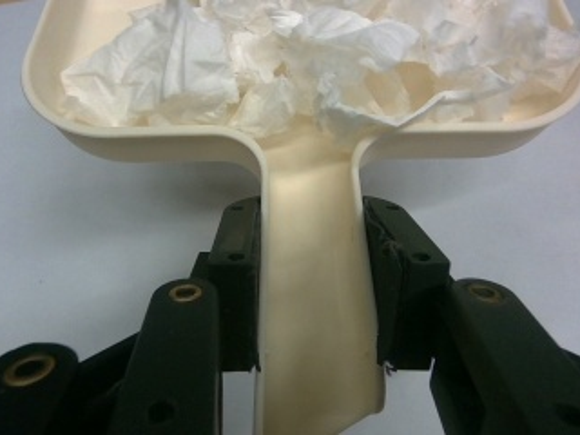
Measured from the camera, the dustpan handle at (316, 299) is 3.6 inches away.
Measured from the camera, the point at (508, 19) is 4.5 inches away.
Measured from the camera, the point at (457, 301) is 2.6 inches away.
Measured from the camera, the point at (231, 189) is 8.0 inches away.
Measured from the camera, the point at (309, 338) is 3.5 inches away.
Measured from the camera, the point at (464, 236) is 7.5 inches away.
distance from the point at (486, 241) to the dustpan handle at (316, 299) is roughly 5.1 inches
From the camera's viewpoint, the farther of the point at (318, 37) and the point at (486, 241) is the point at (486, 241).
